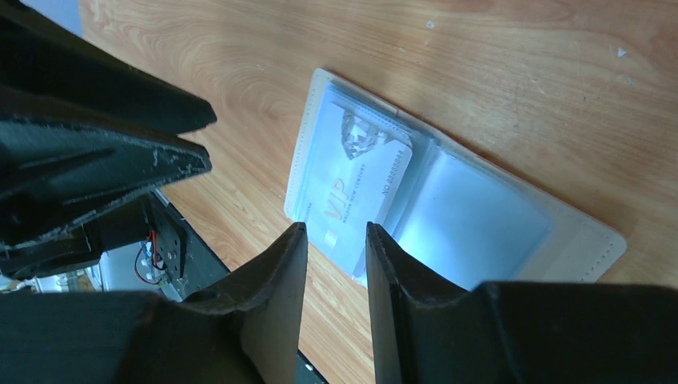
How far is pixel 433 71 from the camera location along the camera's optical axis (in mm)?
150

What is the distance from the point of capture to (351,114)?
17.2 cm

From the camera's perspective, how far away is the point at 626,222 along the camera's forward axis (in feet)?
0.38

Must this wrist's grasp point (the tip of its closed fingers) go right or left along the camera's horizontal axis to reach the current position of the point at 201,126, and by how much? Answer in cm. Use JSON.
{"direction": "left", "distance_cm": 6.0}

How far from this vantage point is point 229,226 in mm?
314

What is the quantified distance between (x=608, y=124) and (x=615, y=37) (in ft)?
0.09

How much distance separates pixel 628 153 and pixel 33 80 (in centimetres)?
22.0

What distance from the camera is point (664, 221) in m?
0.11

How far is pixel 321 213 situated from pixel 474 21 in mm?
125

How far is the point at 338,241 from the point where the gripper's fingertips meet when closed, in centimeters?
5.4

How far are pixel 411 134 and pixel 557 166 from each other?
0.189 feet

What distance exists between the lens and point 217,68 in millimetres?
269

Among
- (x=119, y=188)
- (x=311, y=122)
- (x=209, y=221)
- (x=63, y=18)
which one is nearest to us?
(x=119, y=188)

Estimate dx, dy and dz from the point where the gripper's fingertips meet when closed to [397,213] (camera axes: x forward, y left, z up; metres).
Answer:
(0.019, -0.036, 0.007)

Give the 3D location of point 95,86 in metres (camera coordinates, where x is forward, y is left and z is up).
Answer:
(0.142, 0.101, 0.044)

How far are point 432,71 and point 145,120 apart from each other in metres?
0.13

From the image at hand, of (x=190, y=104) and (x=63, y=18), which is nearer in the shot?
(x=190, y=104)

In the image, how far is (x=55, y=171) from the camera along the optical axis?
0.12m

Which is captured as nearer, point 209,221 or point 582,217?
point 582,217

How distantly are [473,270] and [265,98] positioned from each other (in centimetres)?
17.0

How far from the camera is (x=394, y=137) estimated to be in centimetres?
15.8

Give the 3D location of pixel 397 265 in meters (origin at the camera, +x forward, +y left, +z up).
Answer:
(0.095, -0.017, -0.021)

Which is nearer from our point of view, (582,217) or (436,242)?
(582,217)

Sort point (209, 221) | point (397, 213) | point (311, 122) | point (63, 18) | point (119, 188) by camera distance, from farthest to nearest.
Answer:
point (63, 18) > point (209, 221) > point (311, 122) > point (397, 213) > point (119, 188)

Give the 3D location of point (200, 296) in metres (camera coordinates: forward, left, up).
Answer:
(0.071, 0.028, -0.022)

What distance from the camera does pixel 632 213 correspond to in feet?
0.37

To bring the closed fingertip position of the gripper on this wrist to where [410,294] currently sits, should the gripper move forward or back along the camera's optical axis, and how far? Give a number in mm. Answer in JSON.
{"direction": "back", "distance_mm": 78}
